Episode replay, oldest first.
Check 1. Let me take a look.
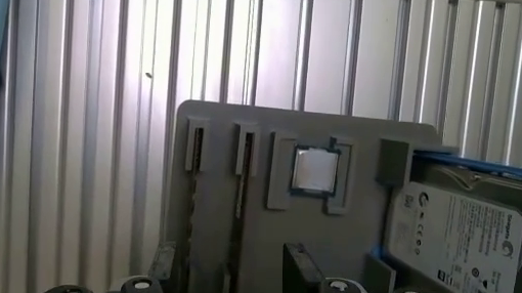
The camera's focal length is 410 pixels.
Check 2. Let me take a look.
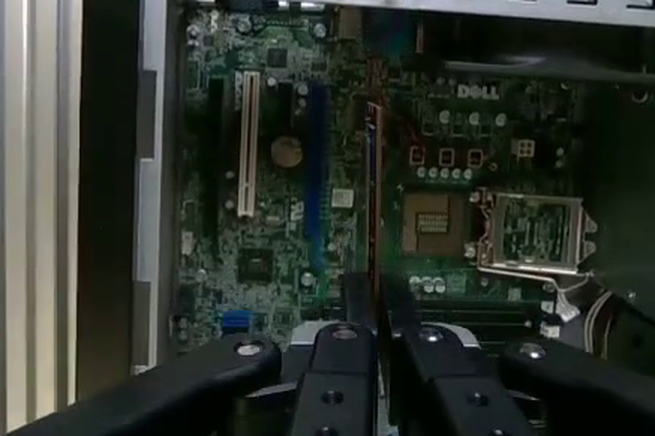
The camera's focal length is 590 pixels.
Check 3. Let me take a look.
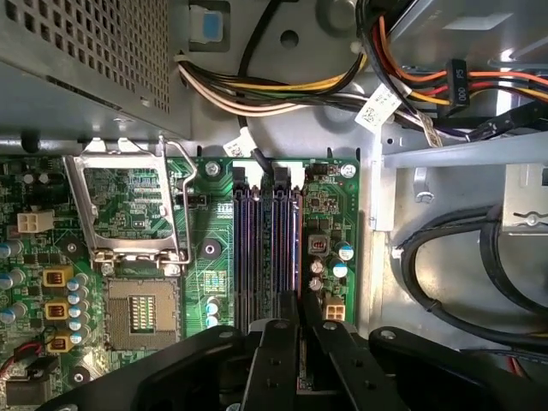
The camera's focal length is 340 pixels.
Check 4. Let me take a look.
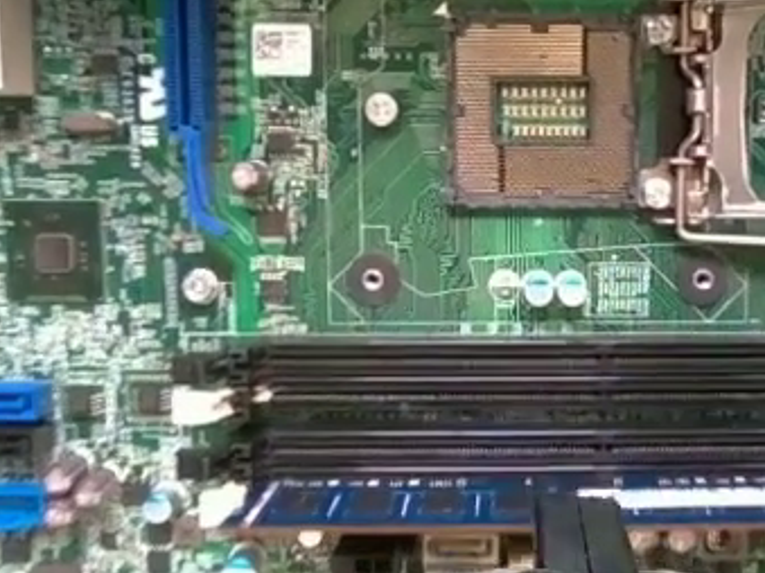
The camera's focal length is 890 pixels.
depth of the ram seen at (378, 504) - 19 centimetres.
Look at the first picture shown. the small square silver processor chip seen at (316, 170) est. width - 3 centimetres.
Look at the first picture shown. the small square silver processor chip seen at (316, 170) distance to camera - 30 centimetres.
